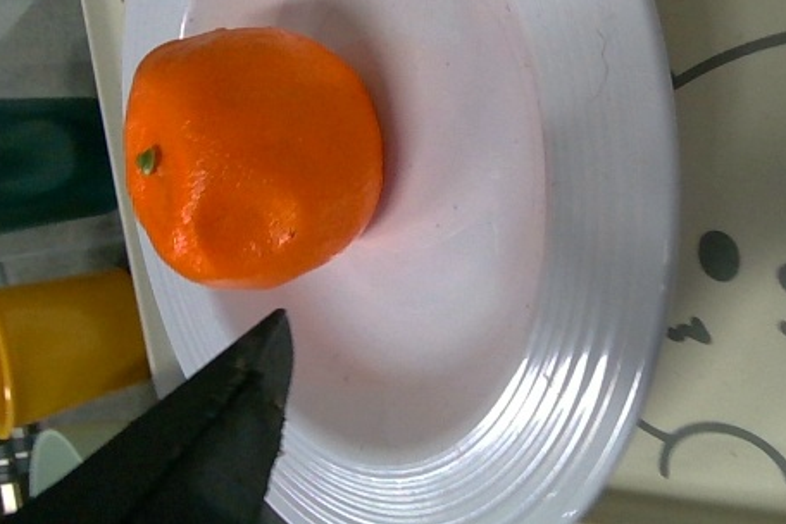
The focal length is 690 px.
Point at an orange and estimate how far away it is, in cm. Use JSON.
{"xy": [252, 130], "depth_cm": 16.4}
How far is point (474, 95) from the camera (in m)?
0.179
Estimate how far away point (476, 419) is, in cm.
15.8
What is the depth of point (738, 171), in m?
0.136
